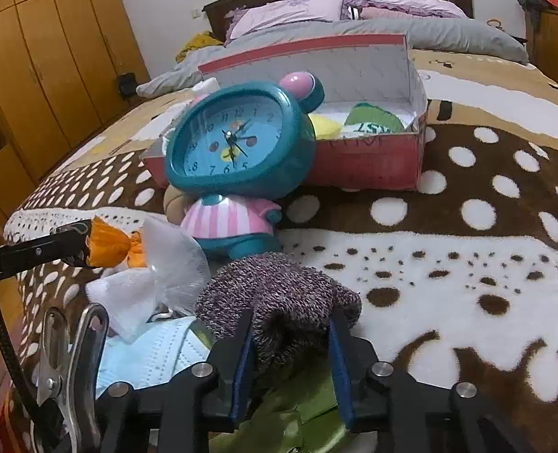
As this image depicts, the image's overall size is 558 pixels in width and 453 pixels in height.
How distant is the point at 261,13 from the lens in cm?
136.4

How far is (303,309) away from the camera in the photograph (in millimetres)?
107

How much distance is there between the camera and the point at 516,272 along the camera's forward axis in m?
0.121

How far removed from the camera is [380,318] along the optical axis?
13.5 cm

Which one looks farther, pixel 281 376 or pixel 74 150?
pixel 74 150

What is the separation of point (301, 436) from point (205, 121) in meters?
0.212

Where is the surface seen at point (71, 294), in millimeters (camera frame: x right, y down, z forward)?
(-203, 61, 214)

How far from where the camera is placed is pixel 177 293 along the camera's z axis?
147 millimetres

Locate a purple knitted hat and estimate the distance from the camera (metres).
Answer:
(276, 294), 0.112 metres

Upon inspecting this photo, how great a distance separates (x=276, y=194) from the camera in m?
0.169

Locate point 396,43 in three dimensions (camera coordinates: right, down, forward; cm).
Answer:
(12.1, -19.8, 23.5)

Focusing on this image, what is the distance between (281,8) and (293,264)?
1.752 meters

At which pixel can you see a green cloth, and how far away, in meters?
(285,440), 0.090 meters

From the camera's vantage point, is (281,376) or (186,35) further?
(186,35)

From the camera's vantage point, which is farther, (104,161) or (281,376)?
(104,161)

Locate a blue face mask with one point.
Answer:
[152, 358]

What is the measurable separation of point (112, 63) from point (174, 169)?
277.8 centimetres

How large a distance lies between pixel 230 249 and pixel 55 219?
0.449m

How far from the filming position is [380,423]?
0.192ft

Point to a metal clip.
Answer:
(74, 349)

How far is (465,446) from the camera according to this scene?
3.9 centimetres
